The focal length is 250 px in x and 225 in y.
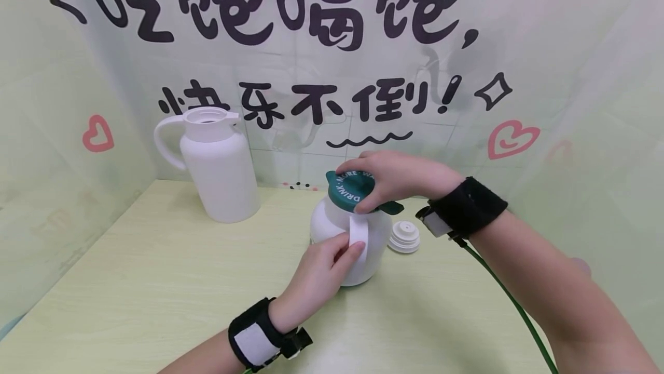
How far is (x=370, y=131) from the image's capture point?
579 mm

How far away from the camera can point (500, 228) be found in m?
0.255

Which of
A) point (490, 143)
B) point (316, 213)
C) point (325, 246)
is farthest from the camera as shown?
point (490, 143)

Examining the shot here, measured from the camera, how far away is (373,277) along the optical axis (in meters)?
0.518

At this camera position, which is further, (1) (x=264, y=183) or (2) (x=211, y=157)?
(1) (x=264, y=183)

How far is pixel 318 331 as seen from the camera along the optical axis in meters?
0.442

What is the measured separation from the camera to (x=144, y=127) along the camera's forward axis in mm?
582

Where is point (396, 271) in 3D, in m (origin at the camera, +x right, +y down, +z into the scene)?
(0.119, 0.205, 0.534)

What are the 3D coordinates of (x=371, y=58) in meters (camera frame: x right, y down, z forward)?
(0.056, -0.260, 0.460)

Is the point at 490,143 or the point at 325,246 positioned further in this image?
the point at 490,143

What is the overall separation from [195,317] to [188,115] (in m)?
0.395

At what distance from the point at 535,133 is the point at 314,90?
0.519 meters

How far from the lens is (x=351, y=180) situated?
1.250 ft

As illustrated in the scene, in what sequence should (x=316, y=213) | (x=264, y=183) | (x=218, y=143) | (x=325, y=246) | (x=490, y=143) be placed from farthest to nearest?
(x=264, y=183) > (x=490, y=143) > (x=218, y=143) > (x=316, y=213) > (x=325, y=246)

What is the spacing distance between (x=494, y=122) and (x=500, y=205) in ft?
1.272

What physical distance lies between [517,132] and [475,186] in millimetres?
430

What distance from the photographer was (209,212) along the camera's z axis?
1.890 feet

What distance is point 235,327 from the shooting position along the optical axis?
0.285 m

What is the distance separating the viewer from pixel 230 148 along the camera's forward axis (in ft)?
1.635

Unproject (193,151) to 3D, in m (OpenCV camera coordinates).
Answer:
(-0.286, -0.073, 0.480)

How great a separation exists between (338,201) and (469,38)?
0.400m

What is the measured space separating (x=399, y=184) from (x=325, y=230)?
6.01 inches
